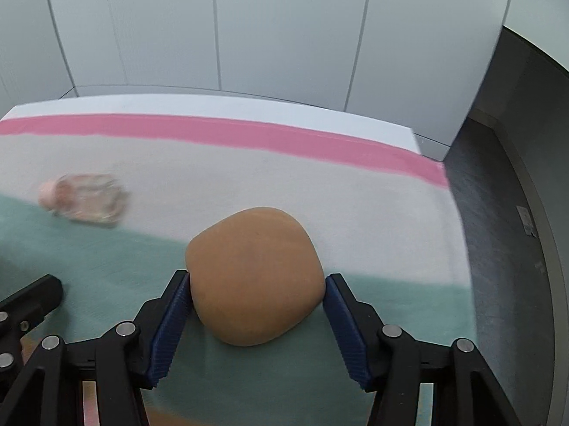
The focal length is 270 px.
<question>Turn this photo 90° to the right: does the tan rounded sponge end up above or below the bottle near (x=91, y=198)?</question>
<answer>below</answer>
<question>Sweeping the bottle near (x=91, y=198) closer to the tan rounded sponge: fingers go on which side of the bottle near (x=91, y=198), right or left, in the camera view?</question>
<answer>left</answer>
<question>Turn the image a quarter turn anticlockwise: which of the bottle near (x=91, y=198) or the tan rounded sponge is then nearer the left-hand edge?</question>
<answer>the bottle</answer>
